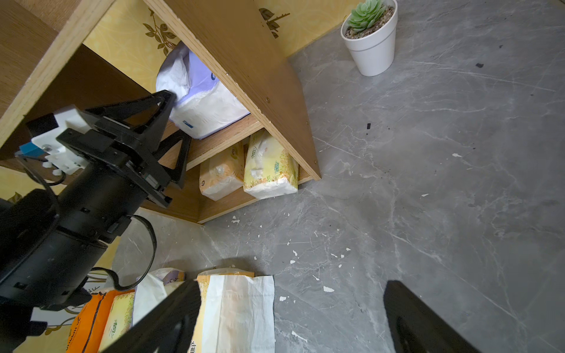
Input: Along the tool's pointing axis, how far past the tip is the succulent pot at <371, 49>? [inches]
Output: 13.4 in
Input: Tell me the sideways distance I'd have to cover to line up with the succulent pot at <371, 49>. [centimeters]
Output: Right 14.1 cm
